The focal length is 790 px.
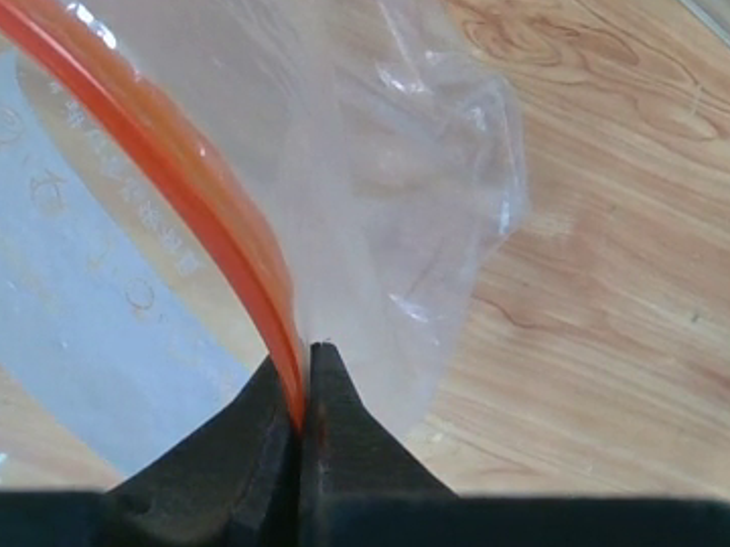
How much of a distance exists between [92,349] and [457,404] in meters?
0.157

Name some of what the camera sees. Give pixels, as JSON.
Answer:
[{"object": "clear zip-top bag", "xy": [205, 21]}]

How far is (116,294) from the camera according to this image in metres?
0.319

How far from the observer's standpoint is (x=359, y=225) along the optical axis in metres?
0.340

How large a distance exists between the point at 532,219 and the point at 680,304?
0.084 metres

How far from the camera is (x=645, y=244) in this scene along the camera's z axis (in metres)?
0.362

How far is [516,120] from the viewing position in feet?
1.128

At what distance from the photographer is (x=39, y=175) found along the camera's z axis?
30.5cm

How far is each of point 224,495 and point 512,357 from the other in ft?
0.942

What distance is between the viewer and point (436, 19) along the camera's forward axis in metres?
0.333

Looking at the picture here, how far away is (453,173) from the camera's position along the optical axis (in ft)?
1.124

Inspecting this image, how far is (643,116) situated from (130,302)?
23.9cm

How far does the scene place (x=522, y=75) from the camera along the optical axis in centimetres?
34.3

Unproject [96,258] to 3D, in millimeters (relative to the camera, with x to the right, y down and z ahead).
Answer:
(-109, -6, 315)

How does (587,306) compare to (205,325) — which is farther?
(587,306)

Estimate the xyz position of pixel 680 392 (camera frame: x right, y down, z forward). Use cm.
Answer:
(14.7, 5.5, 37.3)

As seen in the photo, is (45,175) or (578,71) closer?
(45,175)

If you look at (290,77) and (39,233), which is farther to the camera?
(290,77)
